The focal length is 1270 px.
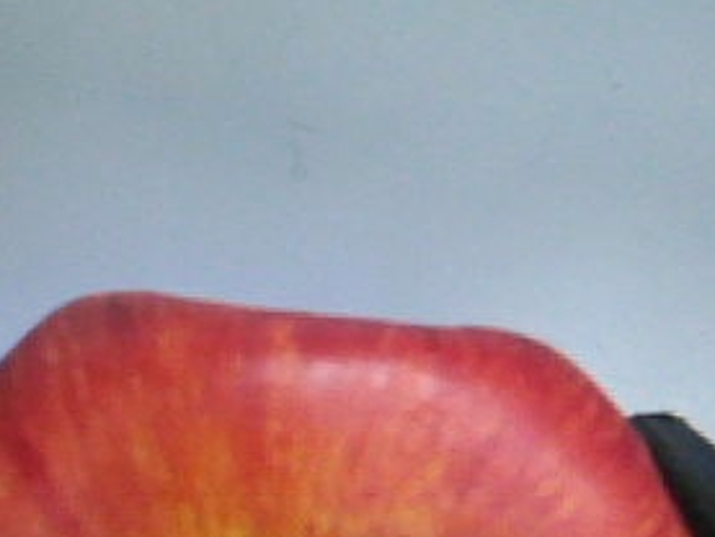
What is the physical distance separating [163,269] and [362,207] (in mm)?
192

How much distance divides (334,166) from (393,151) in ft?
0.189

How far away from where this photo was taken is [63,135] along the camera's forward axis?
4.002ft

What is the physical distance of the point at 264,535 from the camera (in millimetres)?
93

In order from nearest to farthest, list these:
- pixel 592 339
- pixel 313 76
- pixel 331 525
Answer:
pixel 331 525
pixel 592 339
pixel 313 76

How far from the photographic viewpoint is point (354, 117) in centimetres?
121.1

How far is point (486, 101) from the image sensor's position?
1210 mm

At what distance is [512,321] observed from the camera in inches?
44.60

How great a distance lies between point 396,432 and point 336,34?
117.4cm

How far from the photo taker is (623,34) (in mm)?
1229

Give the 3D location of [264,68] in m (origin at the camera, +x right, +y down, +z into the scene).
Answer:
(-0.091, -0.196, 1.235)

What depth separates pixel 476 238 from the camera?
116.1 cm

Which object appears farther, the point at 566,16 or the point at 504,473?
the point at 566,16

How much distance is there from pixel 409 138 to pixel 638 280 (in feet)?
0.804

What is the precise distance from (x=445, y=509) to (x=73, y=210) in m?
1.131

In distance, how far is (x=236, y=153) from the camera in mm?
1202

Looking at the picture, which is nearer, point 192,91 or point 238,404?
point 238,404

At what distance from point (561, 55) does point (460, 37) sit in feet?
0.320

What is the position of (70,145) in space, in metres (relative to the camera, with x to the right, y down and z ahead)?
(-0.277, -0.118, 1.215)

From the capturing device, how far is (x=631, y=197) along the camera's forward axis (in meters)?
1.168

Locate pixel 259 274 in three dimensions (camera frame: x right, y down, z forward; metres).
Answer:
(-0.090, 0.006, 1.158)

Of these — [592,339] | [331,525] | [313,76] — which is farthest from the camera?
[313,76]
